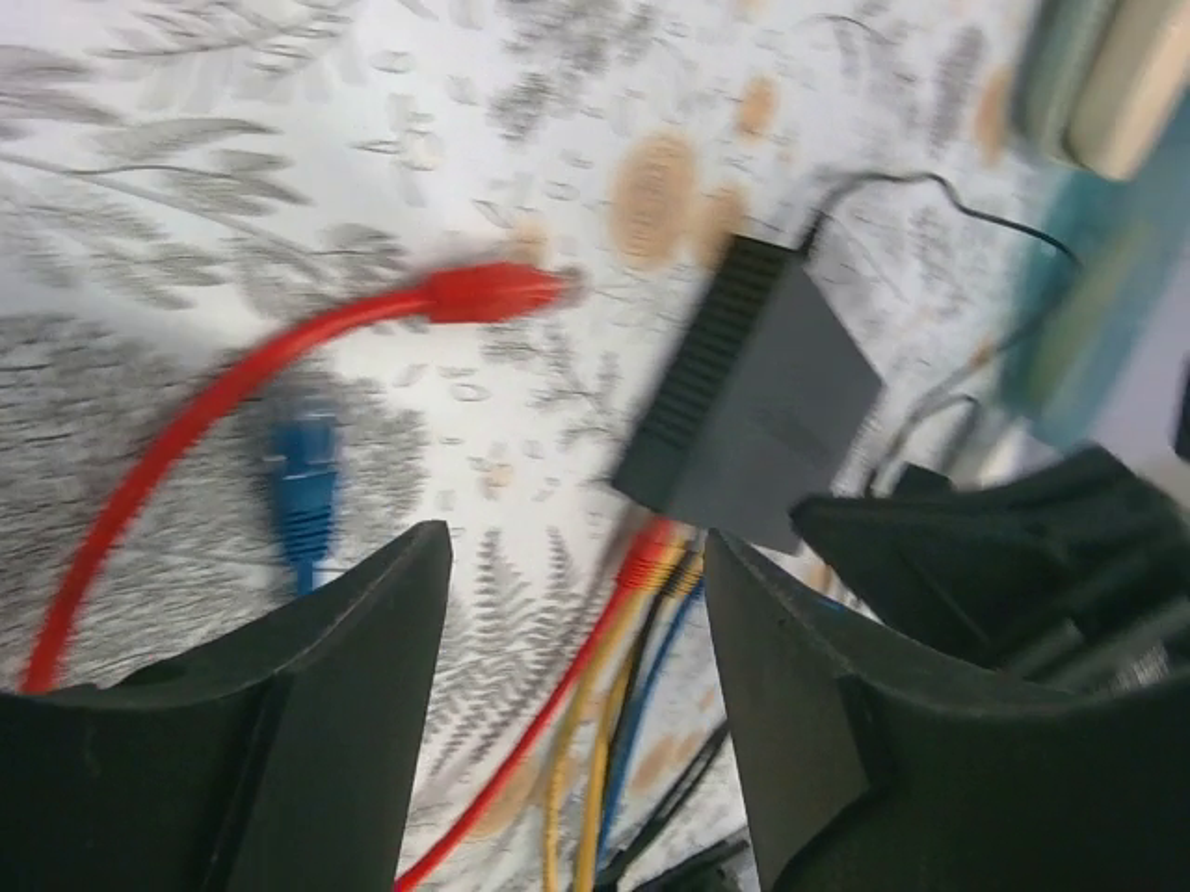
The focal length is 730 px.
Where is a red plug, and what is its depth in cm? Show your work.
Position in the image: (493, 292)
Endpoints: (490, 265), (498, 320)
Apparent span = √((498 − 490)² + (320 − 265)²) = 56 px
Real span ≈ 1.3 cm
Distance = focal length × real span / apparent span = 730 × 1.3 / 56 = 16.9 cm
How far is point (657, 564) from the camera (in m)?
0.279
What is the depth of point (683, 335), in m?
0.257
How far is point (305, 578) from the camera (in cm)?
16.5
